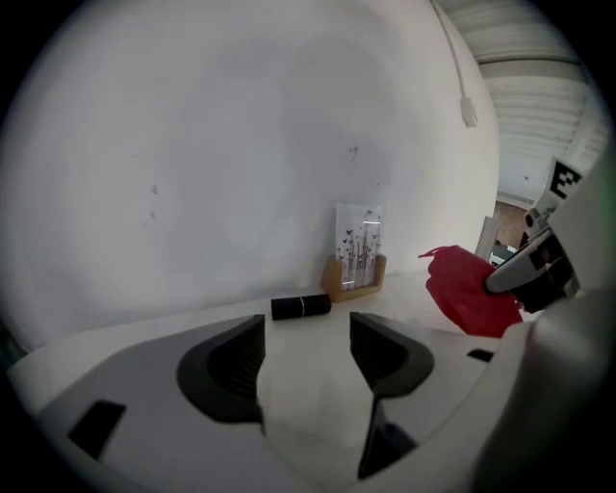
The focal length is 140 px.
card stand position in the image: (359,251)
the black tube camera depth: 16 centimeters
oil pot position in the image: can't see any oil pot
